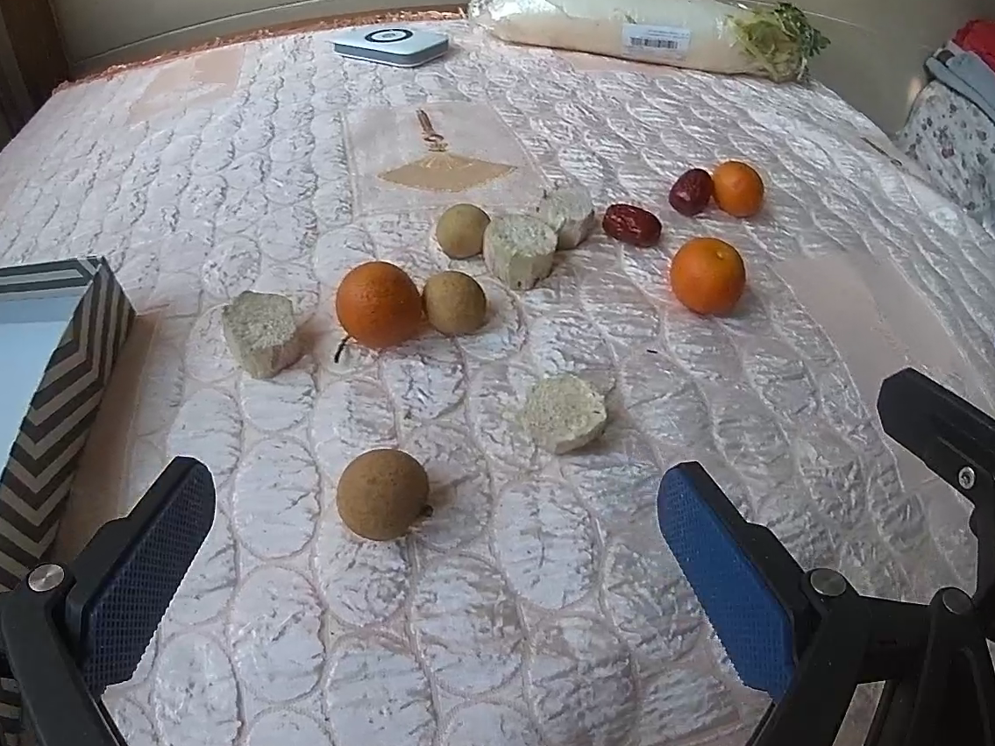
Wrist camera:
Measure the width of the small brown fruit at pixel (456, 301) from the image.
(A) 9.6cm
(B) 4.8cm
(C) 2.4cm
(D) 1.2cm
-> (C) 2.4cm
Am I right that the round brown fruit at pixel (381, 494) is wider than 5.6cm?
(A) Yes
(B) No
-> (B) No
which is deeper the striped box at pixel (83, 354) or the round brown fruit at pixel (381, 494)
(A) the striped box
(B) the round brown fruit
-> (A) the striped box
what is distance of the big orange at pixel (379, 303) to the camera
(A) 34.7cm
(B) 113.6cm
(C) 62.8cm
(D) 19.1cm
-> (D) 19.1cm
How far is it from the big orange at pixel (379, 303) over to the round brown fruit at pixel (381, 494)?
(A) 7.2cm
(B) 3.3cm
-> (A) 7.2cm
